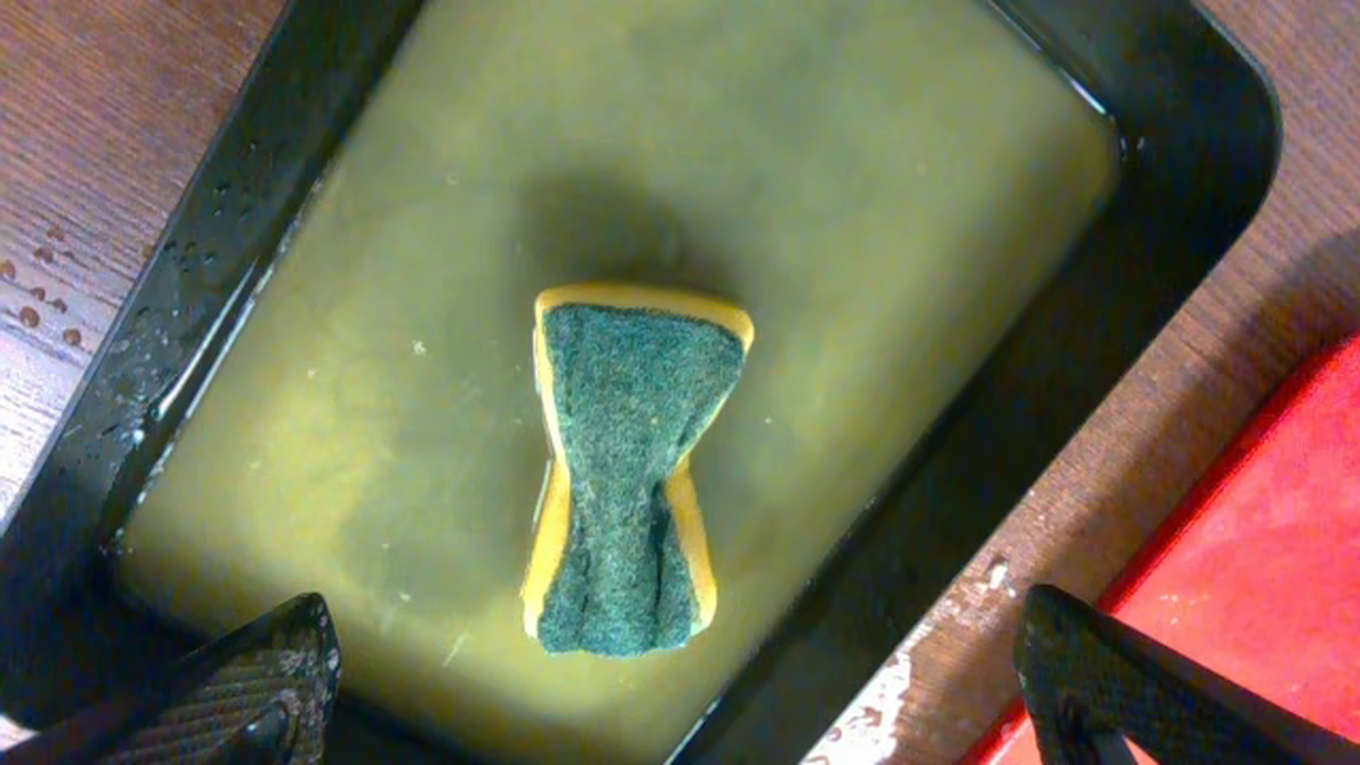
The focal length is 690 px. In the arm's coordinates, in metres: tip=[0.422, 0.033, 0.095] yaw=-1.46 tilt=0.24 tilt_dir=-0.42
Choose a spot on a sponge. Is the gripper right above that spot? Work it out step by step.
Sponge: at (640, 347)
Where the gripper would land: (639, 446)
Offset right in the picture ≈ 0.000 m
Offset up in the picture ≈ 0.025 m
Picture right, in the arm's axes = (cos(yaw), sin(yaw)) = (cos(-1.46), sin(-1.46)) = (0.111, -0.994)
Picture up, in the arm's axes = (-sin(yaw), cos(yaw)) = (0.994, 0.111)
Move = offset right * picture right + offset up * picture up = 0.000 * (0.111, -0.994) + 0.025 * (0.994, 0.111) = (0.025, 0.003) m
Target = tip + move = (0.422, 0.033) + (0.025, 0.003) = (0.447, 0.036) m
Distance to move = sqrt(0.025^2 + 0.003^2) = 0.025 m
Lined up (within 0.02 m)? 0.025 >= 0.02, so no
